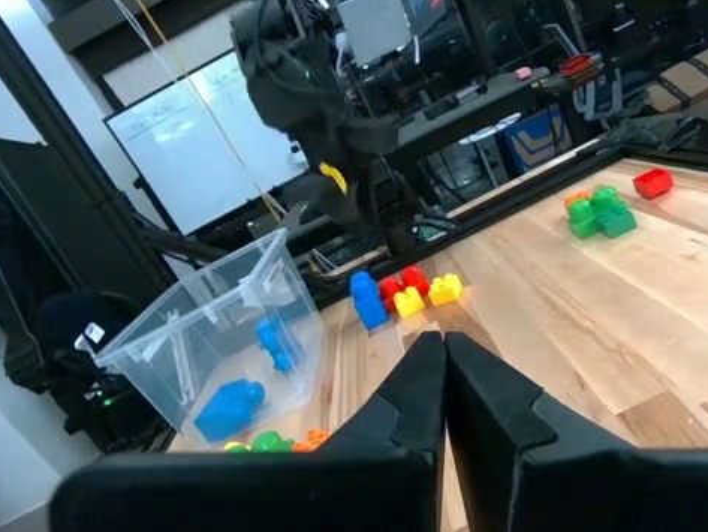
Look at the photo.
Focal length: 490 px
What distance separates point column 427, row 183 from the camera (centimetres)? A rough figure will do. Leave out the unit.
116
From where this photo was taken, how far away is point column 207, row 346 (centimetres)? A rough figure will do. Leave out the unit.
52
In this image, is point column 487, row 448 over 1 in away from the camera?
yep
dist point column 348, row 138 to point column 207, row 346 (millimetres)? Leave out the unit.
270
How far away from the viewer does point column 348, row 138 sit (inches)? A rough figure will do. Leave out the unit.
21
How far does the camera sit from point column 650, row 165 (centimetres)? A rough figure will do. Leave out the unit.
64
